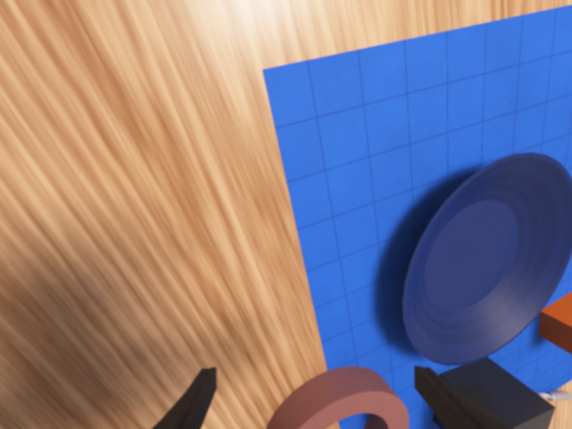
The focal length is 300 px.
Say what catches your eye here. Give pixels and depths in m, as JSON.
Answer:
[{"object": "cube", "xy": [501, 398], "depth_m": 0.245}, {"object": "plate", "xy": [490, 259], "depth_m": 0.242}]

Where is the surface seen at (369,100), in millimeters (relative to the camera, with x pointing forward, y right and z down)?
(171, 47, -65)

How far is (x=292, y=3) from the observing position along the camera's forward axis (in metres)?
0.143

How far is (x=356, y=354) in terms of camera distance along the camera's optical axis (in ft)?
0.740

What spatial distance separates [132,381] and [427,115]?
0.238 m

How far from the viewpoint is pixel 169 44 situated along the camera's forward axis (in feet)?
0.428

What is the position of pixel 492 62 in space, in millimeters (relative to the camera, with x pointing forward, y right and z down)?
(193, 131, -96)

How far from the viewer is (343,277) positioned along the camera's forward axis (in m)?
0.200

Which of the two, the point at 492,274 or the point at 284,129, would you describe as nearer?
the point at 284,129

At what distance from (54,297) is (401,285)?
214 millimetres

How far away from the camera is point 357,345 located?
0.223 metres

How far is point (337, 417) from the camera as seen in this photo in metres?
0.202

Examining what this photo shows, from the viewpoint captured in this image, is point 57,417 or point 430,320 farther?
point 430,320

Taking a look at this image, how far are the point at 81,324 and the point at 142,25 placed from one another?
0.481 ft

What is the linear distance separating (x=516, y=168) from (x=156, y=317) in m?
0.245

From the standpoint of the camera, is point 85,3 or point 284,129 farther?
point 284,129

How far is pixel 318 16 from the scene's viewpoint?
0.489 ft

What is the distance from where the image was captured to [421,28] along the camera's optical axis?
0.558 feet
